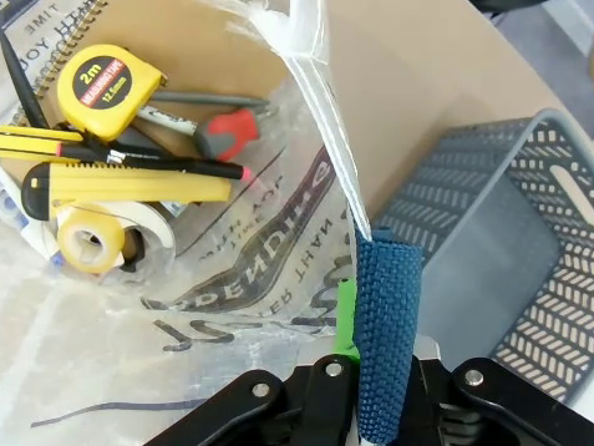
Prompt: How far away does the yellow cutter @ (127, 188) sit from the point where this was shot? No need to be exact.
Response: The distance from the camera to the yellow cutter @ (127, 188) is 206 mm.

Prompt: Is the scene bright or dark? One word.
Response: Bright

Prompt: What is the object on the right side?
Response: A grey plastic basket

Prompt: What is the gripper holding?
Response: A blue woven bag handle

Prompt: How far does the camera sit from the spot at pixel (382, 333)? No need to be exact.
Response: From the viewpoint of this photo, the spot at pixel (382, 333) is 98 mm away.

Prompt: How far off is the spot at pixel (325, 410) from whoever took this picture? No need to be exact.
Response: The distance between the lens and the spot at pixel (325, 410) is 89 mm.

